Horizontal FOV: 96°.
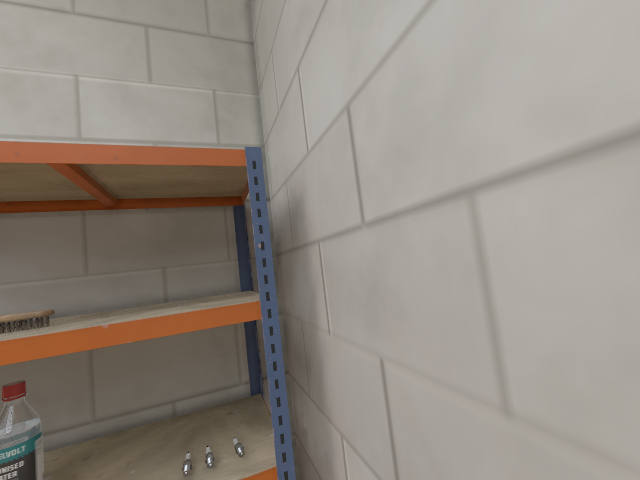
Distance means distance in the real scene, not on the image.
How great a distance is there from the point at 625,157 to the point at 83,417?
120.5cm

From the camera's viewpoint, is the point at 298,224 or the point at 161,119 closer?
the point at 298,224

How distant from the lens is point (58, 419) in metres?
0.802

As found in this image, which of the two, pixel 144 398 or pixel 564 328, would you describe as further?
pixel 144 398

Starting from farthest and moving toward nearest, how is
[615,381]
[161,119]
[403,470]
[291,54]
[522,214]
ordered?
[161,119] > [291,54] > [403,470] > [522,214] > [615,381]

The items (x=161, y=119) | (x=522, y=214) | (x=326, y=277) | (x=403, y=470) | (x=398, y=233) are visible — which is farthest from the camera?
(x=161, y=119)

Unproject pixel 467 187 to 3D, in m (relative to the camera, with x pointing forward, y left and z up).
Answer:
(0.282, -0.143, 0.051)

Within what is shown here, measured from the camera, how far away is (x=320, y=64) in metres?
0.577

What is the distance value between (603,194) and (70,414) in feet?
3.928

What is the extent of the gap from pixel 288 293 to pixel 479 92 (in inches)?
31.29

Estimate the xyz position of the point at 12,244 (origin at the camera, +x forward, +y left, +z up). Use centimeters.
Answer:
(81.2, 86.0, -1.3)

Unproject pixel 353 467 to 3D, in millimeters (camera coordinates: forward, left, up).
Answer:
(583, -67, -457)

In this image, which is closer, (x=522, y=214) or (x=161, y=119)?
(x=522, y=214)

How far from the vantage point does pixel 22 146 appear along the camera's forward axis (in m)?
0.528

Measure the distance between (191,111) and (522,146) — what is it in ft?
3.536

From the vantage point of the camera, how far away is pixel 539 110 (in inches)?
8.60

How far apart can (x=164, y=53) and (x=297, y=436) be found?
1.407m

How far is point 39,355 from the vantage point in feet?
1.644

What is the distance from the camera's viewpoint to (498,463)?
27.5 centimetres

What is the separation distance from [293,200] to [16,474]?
79.1 centimetres

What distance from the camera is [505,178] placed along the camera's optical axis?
0.809ft

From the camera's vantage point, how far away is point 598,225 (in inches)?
7.53

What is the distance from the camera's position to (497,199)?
255mm
